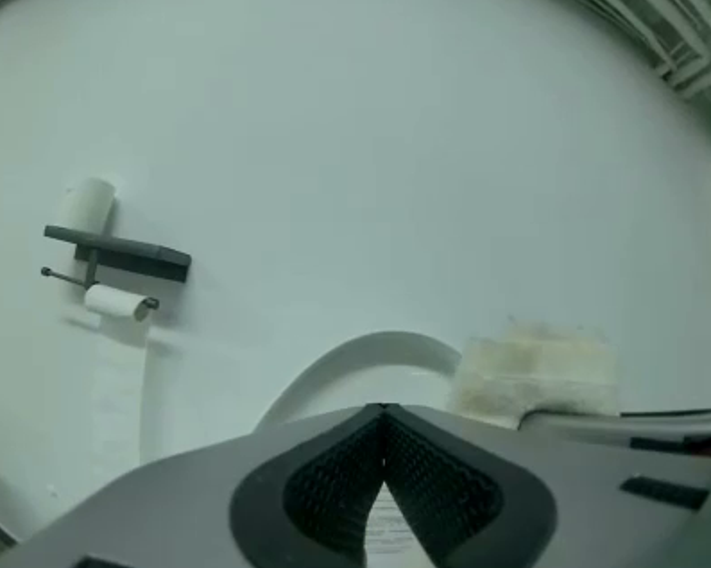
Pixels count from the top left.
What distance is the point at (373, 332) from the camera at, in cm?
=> Somewhere near 29.5 centimetres.
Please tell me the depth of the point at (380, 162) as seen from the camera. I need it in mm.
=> Roughly 487 millimetres from the viewpoint.
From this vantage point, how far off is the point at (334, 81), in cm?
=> That's 49.5 centimetres.
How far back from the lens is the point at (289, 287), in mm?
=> Close to 455 millimetres.
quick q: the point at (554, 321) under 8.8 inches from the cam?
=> No
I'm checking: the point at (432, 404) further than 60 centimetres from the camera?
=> No
